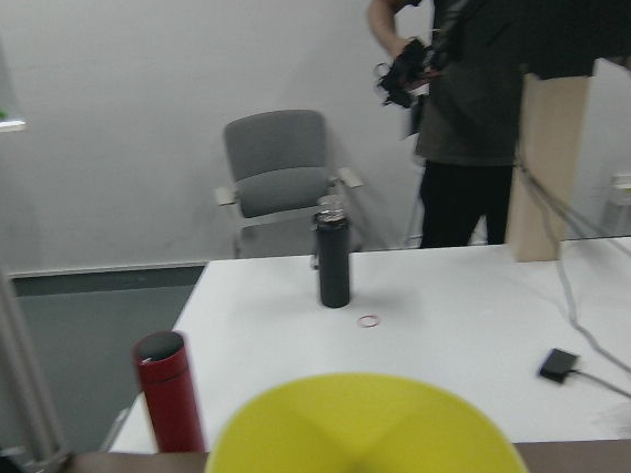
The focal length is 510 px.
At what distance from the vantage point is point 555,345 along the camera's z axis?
916mm

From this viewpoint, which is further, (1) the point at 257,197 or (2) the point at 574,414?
(1) the point at 257,197

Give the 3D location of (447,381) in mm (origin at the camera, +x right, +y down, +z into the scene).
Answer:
(219, 241, 852)

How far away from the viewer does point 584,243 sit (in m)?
1.24

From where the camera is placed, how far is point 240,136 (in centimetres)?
216.4

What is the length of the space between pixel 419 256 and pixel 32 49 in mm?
1849

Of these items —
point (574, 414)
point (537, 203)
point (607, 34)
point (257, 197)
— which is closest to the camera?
point (574, 414)

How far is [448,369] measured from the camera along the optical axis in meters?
0.88

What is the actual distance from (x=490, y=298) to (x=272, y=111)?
1.46m

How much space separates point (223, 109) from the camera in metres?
2.22

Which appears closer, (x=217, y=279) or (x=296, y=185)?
(x=217, y=279)

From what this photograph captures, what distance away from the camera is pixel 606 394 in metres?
0.80

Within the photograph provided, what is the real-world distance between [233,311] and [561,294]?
2.232 ft

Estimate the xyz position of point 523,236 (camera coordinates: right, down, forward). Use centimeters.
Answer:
(47.4, 0.0, 117.0)

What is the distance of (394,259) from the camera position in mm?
1235

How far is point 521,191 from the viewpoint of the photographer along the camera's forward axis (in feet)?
3.77

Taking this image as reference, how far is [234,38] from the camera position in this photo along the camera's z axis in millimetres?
2087

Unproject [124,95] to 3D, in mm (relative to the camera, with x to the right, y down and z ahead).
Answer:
(-812, -600, 2198)

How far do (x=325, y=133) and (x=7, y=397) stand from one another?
183.2cm

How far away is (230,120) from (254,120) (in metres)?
0.15

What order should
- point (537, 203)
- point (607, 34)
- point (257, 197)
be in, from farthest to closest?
point (257, 197)
point (537, 203)
point (607, 34)

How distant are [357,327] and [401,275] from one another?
0.22 metres

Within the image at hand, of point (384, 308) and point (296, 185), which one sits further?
point (296, 185)
